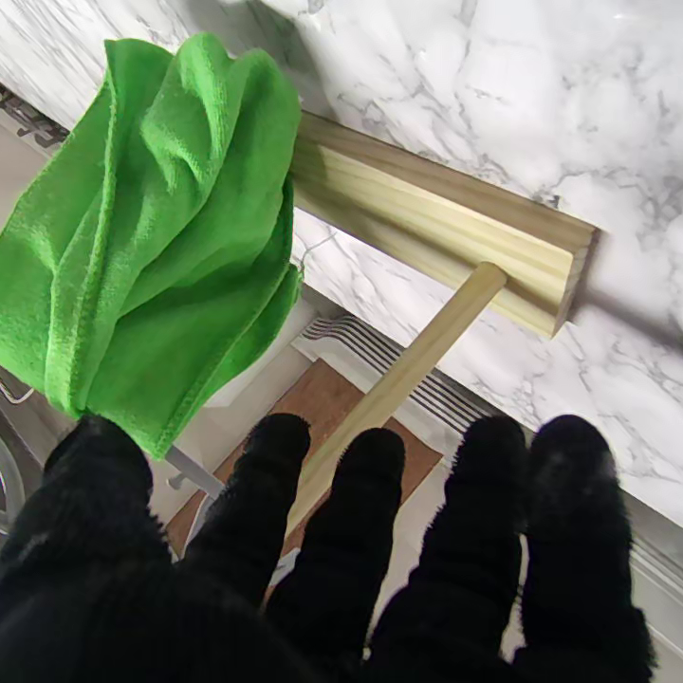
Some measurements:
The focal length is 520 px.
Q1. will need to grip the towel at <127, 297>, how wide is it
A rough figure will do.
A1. Looks like 15cm.

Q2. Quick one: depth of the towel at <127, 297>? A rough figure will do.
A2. About 25cm from the camera.

